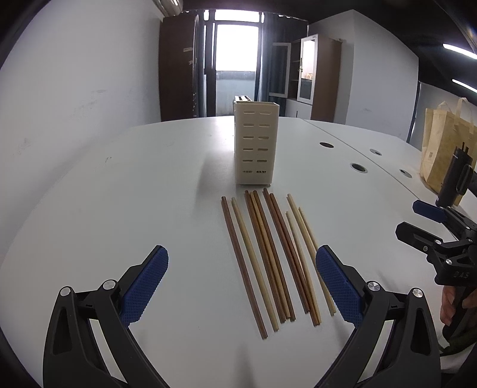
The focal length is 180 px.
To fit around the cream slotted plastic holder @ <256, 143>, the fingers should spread 7.5cm.
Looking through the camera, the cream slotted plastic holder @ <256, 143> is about 31.3cm away.
